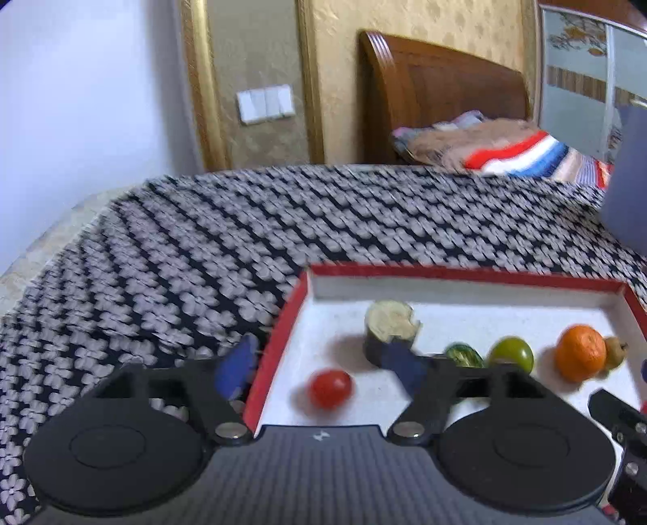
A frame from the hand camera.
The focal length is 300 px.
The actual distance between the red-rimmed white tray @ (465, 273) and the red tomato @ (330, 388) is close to thirteen centimetres.
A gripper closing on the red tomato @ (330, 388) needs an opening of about three centimetres.
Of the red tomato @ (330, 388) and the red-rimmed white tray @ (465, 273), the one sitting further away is the red-rimmed white tray.
